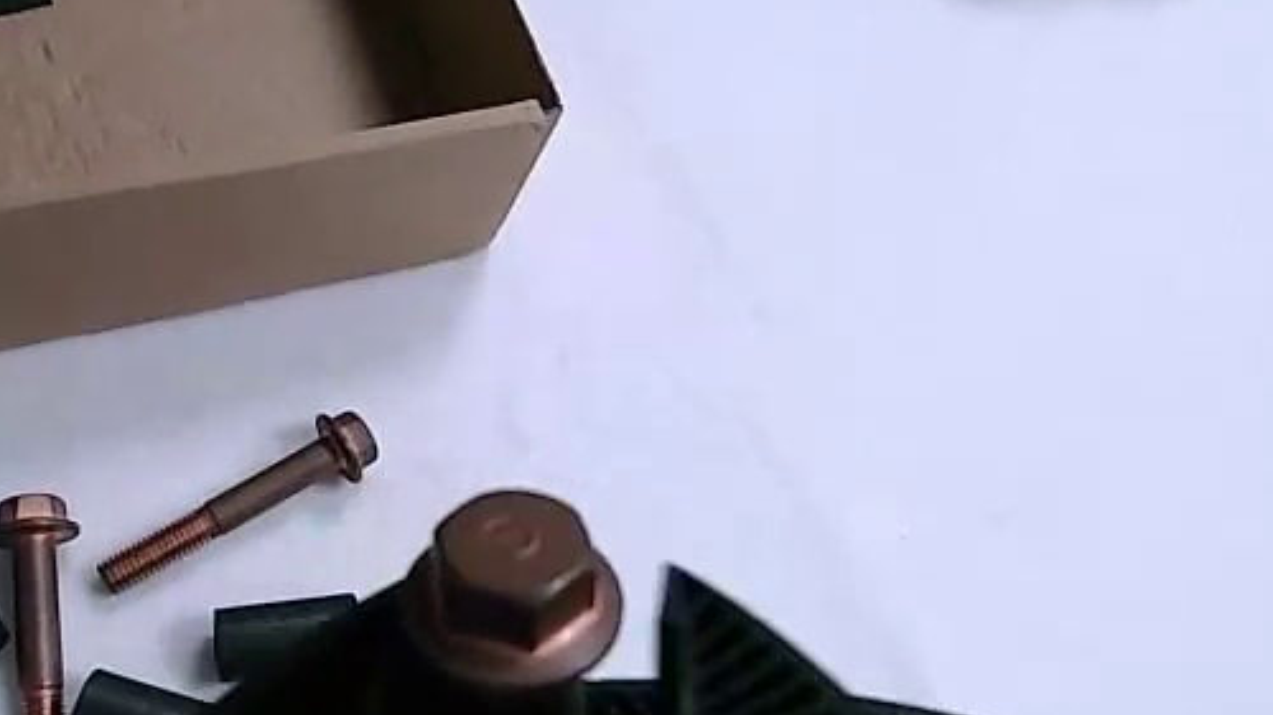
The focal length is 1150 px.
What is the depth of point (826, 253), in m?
0.393
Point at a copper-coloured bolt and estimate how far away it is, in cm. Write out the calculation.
Pixel: (510, 596)
Endpoints: (408, 589), (617, 589)
Apparent size = 617 - 408 = 209 px
Physical size ≈ 2.0 cm
Distance from the camera = focal length · physical size / apparent size = 1150 · 2.0 / 209 = 11.0 cm
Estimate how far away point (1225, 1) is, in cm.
52.4
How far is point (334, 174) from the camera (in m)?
0.285
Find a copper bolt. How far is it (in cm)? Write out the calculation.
Pixel: (344, 449)
Endpoints: (137, 542), (370, 433)
Apparent size = √((370 - 137)² + (542 - 433)²) = 257 px
Physical size ≈ 6.3 cm
Distance from the camera = focal length · physical size / apparent size = 1150 · 6.3 / 257 = 28.2 cm
